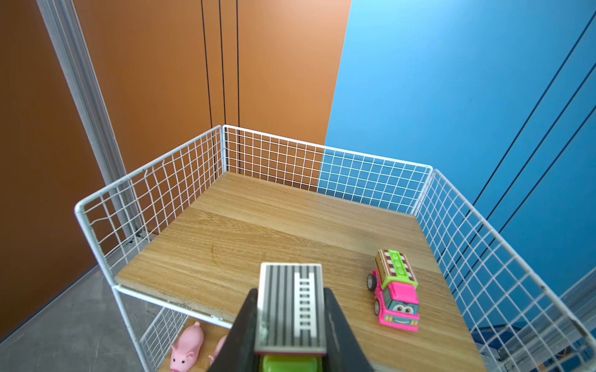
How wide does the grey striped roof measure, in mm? approximately 25 mm
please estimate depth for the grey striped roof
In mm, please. approximately 80 mm
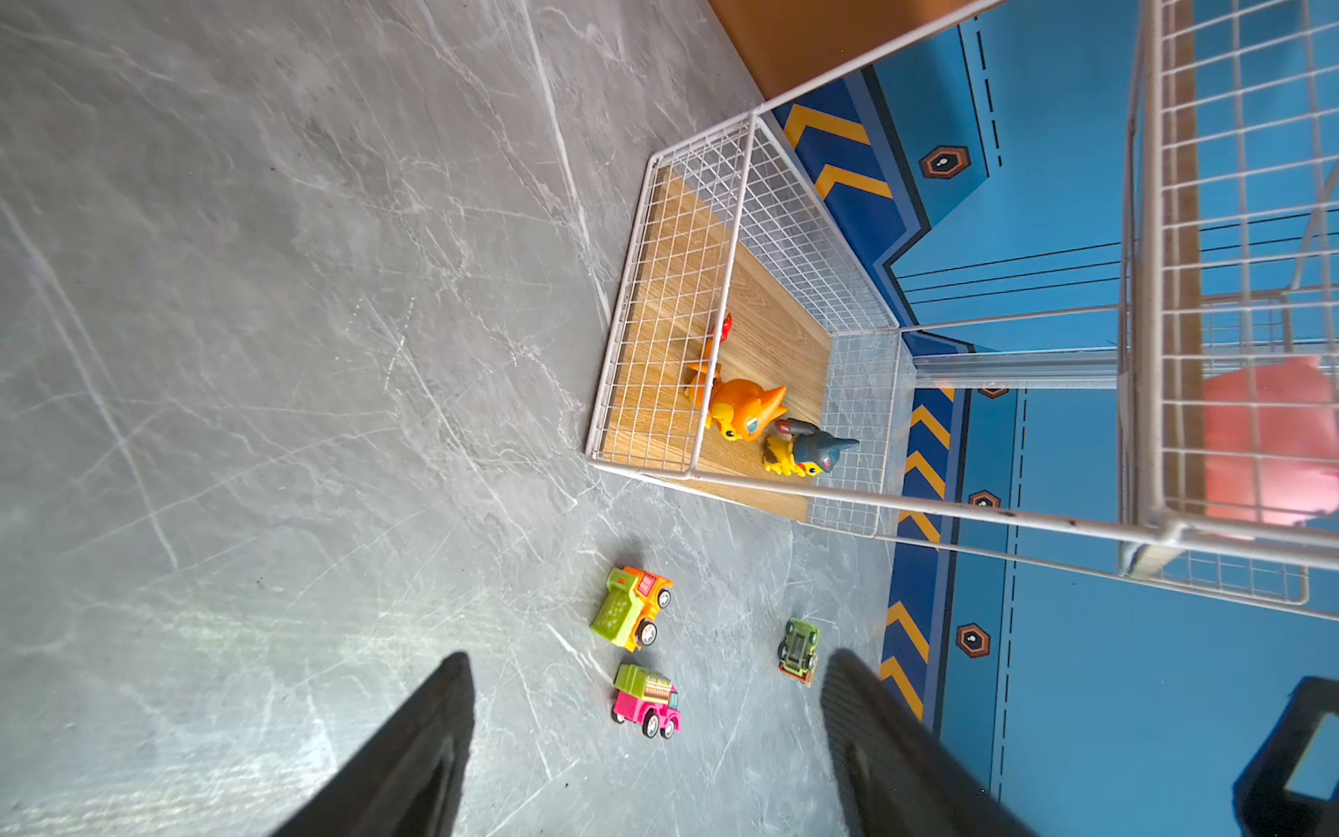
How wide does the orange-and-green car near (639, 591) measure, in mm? approximately 33 mm
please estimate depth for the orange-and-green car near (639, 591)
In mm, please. approximately 291 mm
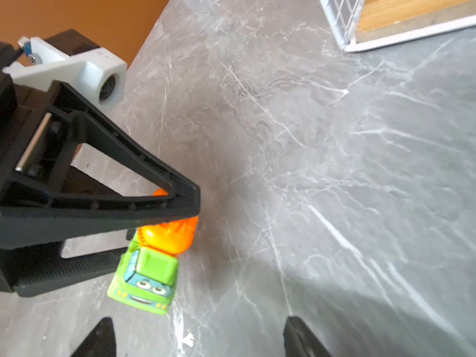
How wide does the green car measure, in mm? approximately 28 mm
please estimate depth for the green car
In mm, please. approximately 122 mm
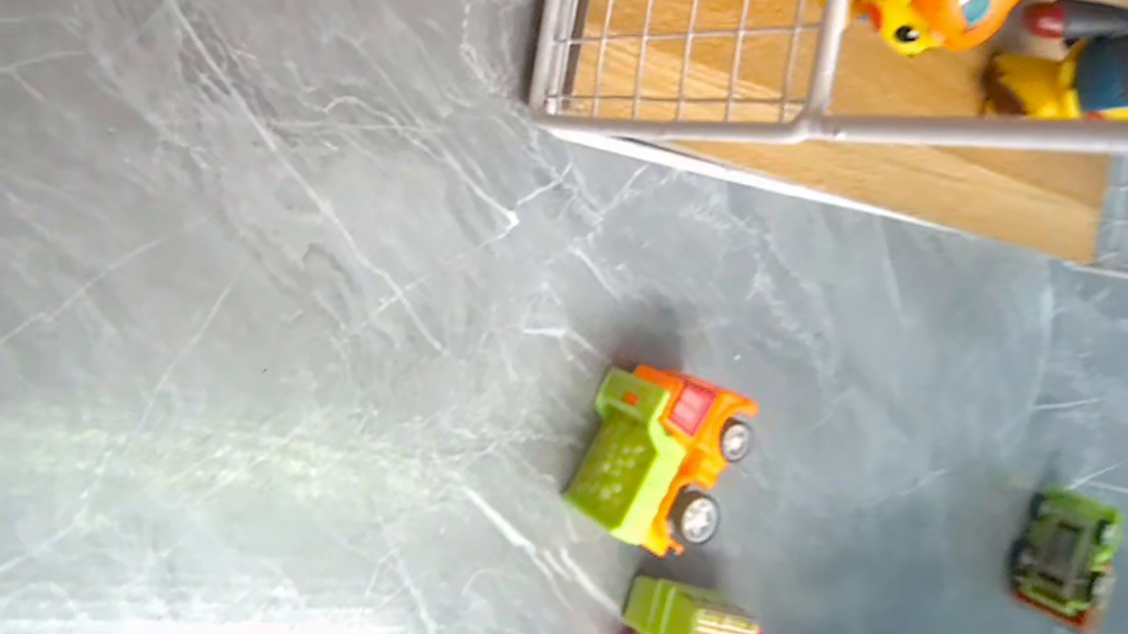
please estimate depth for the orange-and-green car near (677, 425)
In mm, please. approximately 233 mm
